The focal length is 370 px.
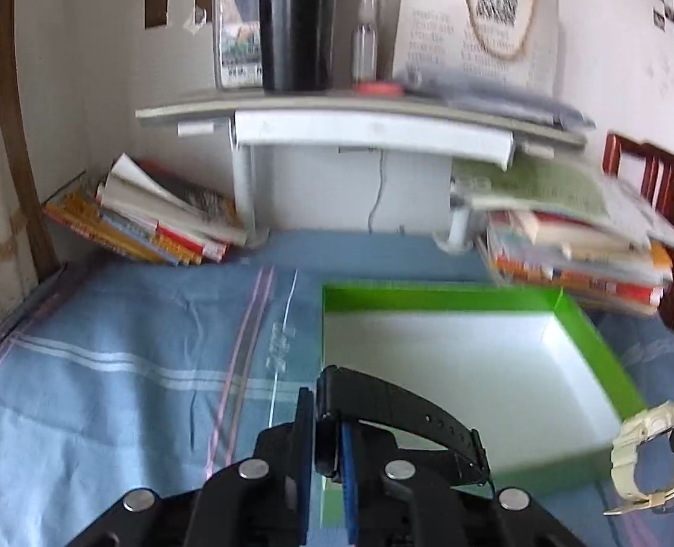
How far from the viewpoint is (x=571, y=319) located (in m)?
0.35

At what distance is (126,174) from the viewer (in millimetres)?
414

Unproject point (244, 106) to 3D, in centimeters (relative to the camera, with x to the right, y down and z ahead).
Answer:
(-7.8, -14.6, 29.1)

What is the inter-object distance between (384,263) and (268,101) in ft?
1.07

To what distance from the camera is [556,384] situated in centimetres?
34.0

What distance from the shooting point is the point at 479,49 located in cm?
39.7

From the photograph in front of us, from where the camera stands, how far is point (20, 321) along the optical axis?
1.236ft

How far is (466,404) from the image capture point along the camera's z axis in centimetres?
32.2

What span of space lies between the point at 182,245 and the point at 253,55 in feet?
0.91

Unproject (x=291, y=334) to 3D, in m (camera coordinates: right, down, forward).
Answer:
(-0.050, 0.067, 0.402)

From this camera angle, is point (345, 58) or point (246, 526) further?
point (345, 58)

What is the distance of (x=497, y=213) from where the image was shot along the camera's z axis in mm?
465

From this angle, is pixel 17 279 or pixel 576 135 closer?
pixel 576 135

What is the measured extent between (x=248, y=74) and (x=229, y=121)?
12.5 cm

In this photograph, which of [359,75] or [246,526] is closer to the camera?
[246,526]

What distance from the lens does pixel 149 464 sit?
24.5 cm

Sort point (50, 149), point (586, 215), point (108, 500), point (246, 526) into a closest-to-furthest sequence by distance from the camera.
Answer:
1. point (246, 526)
2. point (108, 500)
3. point (586, 215)
4. point (50, 149)

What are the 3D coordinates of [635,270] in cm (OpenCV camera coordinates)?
(42.2, -1.5, 39.9)

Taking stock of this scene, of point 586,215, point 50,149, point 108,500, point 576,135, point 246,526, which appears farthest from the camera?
point 50,149

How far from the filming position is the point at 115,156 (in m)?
0.57

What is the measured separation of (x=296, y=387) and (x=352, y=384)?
0.23 m

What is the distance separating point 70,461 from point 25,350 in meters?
0.20

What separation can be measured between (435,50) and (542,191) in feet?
0.73
